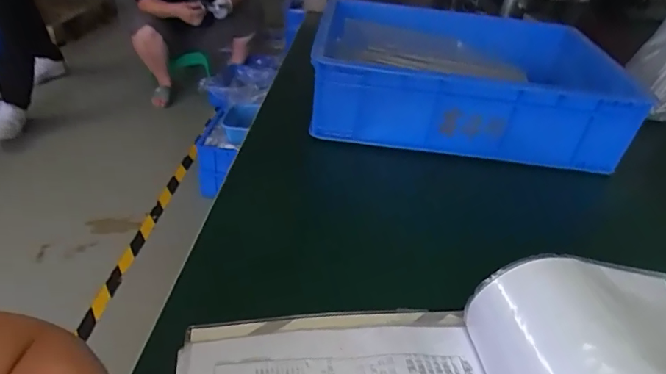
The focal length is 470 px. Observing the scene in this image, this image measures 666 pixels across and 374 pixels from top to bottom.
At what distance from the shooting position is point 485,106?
573mm

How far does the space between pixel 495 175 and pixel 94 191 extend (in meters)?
1.245

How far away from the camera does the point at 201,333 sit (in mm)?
347

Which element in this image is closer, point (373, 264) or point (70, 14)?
point (373, 264)

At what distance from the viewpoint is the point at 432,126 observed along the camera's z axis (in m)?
0.592

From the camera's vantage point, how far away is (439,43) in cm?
70.8

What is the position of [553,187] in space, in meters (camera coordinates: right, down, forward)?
(0.300, 0.000, 0.642)

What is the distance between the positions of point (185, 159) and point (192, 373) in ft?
4.444

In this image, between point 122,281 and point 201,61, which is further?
point 201,61

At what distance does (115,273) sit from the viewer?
47.77 inches

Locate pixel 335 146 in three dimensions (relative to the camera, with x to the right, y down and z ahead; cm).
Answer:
(0.3, -5.2, 60.5)

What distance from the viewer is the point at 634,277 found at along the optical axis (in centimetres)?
35.3

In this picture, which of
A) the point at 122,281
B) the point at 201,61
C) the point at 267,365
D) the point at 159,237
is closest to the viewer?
the point at 267,365

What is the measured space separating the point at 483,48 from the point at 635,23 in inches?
31.93

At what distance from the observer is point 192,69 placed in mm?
1929

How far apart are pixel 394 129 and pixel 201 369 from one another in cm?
37.6

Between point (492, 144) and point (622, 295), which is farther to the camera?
point (492, 144)

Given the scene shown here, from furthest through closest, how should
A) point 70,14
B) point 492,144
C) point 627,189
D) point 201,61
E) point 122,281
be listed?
1. point 201,61
2. point 70,14
3. point 122,281
4. point 627,189
5. point 492,144

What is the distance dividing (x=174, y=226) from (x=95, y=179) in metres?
0.328

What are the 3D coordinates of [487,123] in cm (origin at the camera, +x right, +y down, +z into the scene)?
(19.3, -7.9, 59.0)

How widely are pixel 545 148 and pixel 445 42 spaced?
0.737ft

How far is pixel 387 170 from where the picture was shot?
64.0cm

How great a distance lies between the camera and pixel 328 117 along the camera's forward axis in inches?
22.54
